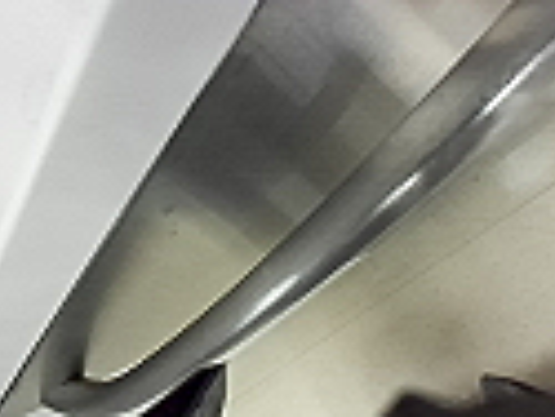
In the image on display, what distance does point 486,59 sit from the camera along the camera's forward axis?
0.105 metres

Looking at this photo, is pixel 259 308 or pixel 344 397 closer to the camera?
pixel 259 308

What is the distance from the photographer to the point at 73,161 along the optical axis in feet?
0.387

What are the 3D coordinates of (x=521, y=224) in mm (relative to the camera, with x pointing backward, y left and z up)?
(-776, -486, -31)

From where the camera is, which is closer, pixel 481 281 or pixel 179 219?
pixel 179 219

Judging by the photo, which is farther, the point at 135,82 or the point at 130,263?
the point at 130,263

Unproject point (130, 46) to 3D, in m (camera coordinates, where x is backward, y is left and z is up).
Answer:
(-0.094, 0.034, 0.038)

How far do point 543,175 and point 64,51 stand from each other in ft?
2.828

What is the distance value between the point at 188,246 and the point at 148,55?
0.112 metres

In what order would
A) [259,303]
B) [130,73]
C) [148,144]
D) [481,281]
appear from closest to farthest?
[130,73]
[148,144]
[259,303]
[481,281]

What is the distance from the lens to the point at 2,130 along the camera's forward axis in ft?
0.396

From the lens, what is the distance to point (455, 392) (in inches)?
34.42

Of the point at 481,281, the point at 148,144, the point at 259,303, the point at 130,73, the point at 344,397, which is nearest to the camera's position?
the point at 130,73

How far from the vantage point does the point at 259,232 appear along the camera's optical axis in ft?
0.631

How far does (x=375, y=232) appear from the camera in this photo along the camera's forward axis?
0.435ft

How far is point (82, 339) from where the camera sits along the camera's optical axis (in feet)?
0.827

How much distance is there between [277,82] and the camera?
13.3 cm

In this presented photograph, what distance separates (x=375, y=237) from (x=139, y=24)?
0.092 metres

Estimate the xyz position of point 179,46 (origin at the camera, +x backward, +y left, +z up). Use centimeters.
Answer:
(-9.9, 2.4, 4.0)

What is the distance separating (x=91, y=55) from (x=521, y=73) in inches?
4.19

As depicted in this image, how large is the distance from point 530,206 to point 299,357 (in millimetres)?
723

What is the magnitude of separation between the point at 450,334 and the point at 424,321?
6.2cm

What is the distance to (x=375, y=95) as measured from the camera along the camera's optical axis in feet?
0.468
